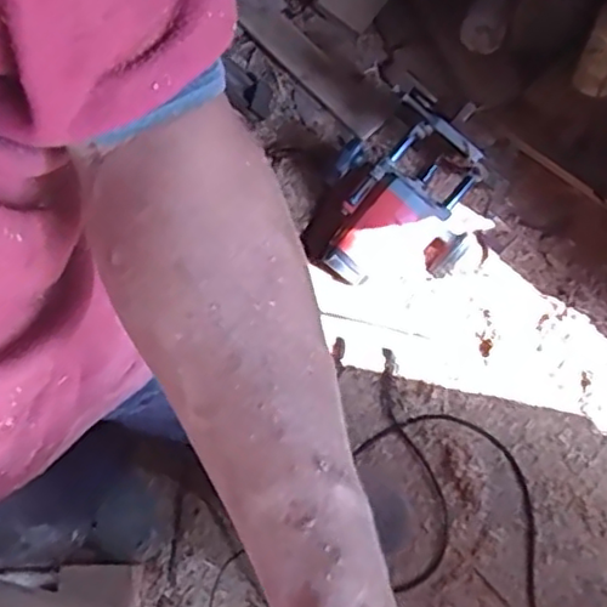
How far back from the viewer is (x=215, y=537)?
48.33 inches

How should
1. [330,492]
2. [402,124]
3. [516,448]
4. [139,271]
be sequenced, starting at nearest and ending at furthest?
[330,492]
[139,271]
[516,448]
[402,124]

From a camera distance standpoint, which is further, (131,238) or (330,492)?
(131,238)

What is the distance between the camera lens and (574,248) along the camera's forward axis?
52.06 inches

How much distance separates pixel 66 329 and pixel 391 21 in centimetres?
133.7

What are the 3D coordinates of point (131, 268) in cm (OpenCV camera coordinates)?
(-6.9, -1.4, 29.4)

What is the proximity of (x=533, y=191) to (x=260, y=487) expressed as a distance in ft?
4.066

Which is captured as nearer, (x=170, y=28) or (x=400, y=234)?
(x=170, y=28)

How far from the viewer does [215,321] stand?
0.278 meters

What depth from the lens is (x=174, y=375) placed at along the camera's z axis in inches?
11.25

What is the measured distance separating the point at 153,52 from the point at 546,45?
123.0 cm

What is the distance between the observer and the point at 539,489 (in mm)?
1207

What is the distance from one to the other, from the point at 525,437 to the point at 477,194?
17.77 inches

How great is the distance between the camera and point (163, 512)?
48.54 inches

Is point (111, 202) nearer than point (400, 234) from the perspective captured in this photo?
Yes

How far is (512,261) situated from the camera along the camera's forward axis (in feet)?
4.293

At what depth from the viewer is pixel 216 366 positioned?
276mm

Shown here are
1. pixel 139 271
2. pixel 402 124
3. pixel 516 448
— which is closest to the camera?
pixel 139 271

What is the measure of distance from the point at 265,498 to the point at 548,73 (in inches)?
50.44

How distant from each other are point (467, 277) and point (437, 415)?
9.90 inches

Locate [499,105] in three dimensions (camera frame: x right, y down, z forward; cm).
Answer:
(39.5, -40.0, 143.7)

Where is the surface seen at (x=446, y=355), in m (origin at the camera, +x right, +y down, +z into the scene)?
(0.247, 0.088, 1.270)

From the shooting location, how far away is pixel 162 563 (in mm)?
1213
